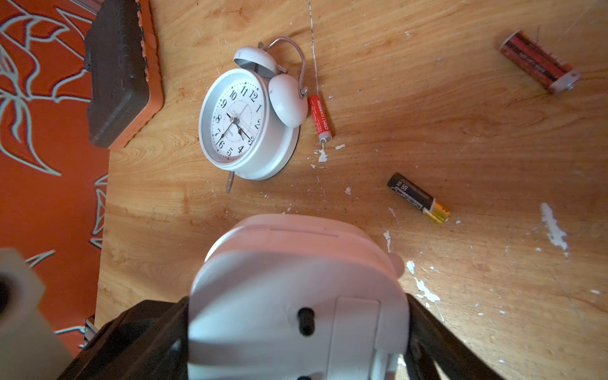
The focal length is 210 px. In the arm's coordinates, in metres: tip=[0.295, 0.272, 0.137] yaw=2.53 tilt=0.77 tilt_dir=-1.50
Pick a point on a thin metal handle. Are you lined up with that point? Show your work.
Thin metal handle: pixel (279, 38)
Going straight down, the gripper lands at: (298, 306)
Gap right in the image: about -0.099 m
Gap up in the image: about 0.241 m
Image right, in the arm's axes = (cos(yaw), sin(yaw)) = (cos(2.53), sin(2.53)) = (-0.819, 0.574)
Image up, in the arm's axes = (-sin(yaw), cos(yaw)) = (-0.574, -0.819)
Move = gap right * image right + gap up * image up = -0.099 * (-0.819, 0.574) + 0.241 * (-0.574, -0.819) = (-0.057, -0.254) m
Goal = tip + move = (0.295, 0.272) + (-0.057, -0.254) = (0.238, 0.018) m
Length of the move = sqrt((-0.057)^2 + (-0.254)^2) = 0.260 m
Lined up (within 0.02 m)? 0.260 >= 0.02, so no
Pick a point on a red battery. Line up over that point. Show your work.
Red battery: pixel (319, 119)
Going straight down, the gripper lands at: (298, 306)
Gap right in the image: about -0.040 m (measured parallel to the ground, though from here the point appears right of the landing spot)
Gap up in the image: about 0.127 m
Image right, in the arm's axes = (cos(yaw), sin(yaw)) = (cos(2.53), sin(2.53)) = (-0.819, 0.574)
Image up, in the arm's axes = (-sin(yaw), cos(yaw)) = (-0.574, -0.819)
Move = gap right * image right + gap up * image up = -0.040 * (-0.819, 0.574) + 0.127 * (-0.574, -0.819) = (-0.040, -0.127) m
Goal = tip + move = (0.295, 0.272) + (-0.040, -0.127) = (0.255, 0.145) m
Length of the move = sqrt((-0.040)^2 + (-0.127)^2) = 0.133 m
Lined up already (within 0.02 m)? 0.133 >= 0.02, so no
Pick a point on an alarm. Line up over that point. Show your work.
Alarm: pixel (254, 110)
Going straight down, the gripper lands at: (298, 306)
Gap right in the image: about -0.101 m
Gap up in the image: about 0.138 m
Image right, in the arm's axes = (cos(yaw), sin(yaw)) = (cos(2.53), sin(2.53)) = (-0.819, 0.574)
Image up, in the arm's axes = (-sin(yaw), cos(yaw)) = (-0.574, -0.819)
Move = gap right * image right + gap up * image up = -0.101 * (-0.819, 0.574) + 0.138 * (-0.574, -0.819) = (0.004, -0.171) m
Goal = tip + move = (0.295, 0.272) + (0.004, -0.171) = (0.299, 0.101) m
Length of the move = sqrt(0.004^2 + (-0.171)^2) = 0.171 m
Lined up already (within 0.02 m)? 0.171 >= 0.02, so no
